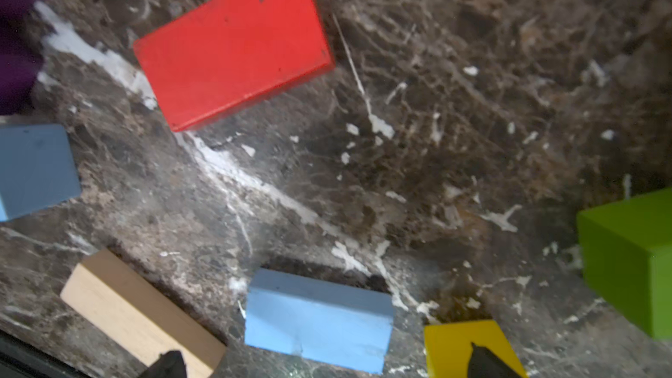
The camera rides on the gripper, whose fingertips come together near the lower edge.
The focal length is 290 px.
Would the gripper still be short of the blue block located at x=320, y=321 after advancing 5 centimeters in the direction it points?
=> no
